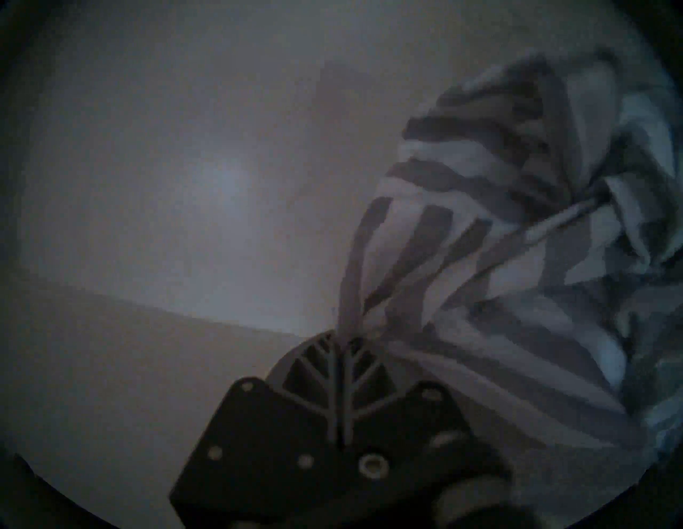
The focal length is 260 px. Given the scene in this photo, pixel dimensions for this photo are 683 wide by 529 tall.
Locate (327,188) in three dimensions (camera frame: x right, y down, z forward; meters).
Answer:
(-0.020, -0.126, 0.433)

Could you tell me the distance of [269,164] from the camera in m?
0.412

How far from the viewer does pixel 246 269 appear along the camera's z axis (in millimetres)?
438

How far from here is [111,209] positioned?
0.383 meters

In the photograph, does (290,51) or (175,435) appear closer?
(175,435)

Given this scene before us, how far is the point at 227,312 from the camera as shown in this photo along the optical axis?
0.444 meters

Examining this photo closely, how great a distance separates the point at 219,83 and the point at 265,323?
1.353 ft

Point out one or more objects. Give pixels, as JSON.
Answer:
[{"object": "striped cloth", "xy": [499, 258]}]

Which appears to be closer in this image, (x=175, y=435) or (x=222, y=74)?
(x=175, y=435)

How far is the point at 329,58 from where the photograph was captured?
0.394 m

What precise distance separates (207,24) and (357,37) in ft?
0.852

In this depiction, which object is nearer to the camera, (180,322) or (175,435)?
(175,435)

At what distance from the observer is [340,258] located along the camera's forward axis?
1.505 feet

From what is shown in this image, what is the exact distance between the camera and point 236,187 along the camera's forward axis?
0.411 meters

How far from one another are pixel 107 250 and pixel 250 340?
29.6cm

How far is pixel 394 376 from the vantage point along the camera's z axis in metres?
0.083

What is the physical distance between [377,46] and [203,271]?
1.602 feet

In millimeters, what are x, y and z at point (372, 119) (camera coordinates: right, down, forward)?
(55, -243, 422)
